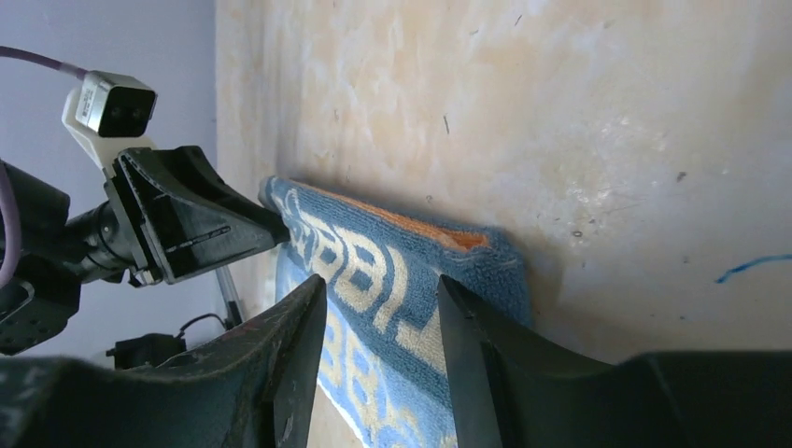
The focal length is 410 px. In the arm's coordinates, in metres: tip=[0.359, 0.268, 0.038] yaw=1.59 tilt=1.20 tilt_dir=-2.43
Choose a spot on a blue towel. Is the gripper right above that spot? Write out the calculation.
Blue towel: pixel (380, 252)
Where the gripper would land: (416, 278)
Offset right in the image: about -0.027 m
Offset up in the image: about 0.008 m
Image right, in the arm's axes = (cos(yaw), sin(yaw)) = (cos(1.59), sin(1.59)) = (-0.019, 1.000)
Image up, in the arm's axes = (-sin(yaw), cos(yaw)) = (-1.000, -0.019)
Move = offset right * image right + offset up * image up = -0.027 * (-0.019, 1.000) + 0.008 * (-1.000, -0.019) = (-0.007, -0.027) m
Goal = tip + move = (0.359, 0.268) + (-0.007, -0.027) = (0.352, 0.241) m
Length of the move = sqrt((-0.007)^2 + (-0.027)^2) = 0.028 m
Lined up (within 0.02 m)? 0.028 >= 0.02, so no
